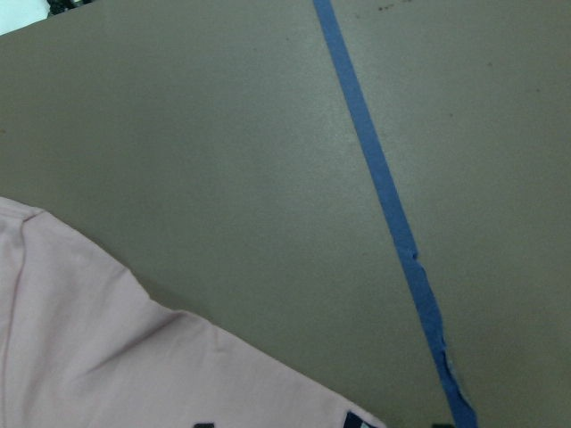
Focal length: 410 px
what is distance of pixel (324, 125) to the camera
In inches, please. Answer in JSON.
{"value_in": 9.2}
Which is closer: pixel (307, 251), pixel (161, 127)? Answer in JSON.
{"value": "pixel (307, 251)"}
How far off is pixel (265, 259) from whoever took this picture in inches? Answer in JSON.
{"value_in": 8.5}
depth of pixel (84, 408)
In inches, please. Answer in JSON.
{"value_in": 7.9}
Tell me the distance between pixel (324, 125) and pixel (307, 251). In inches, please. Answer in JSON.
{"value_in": 2.9}
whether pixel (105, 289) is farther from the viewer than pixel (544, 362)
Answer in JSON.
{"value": true}
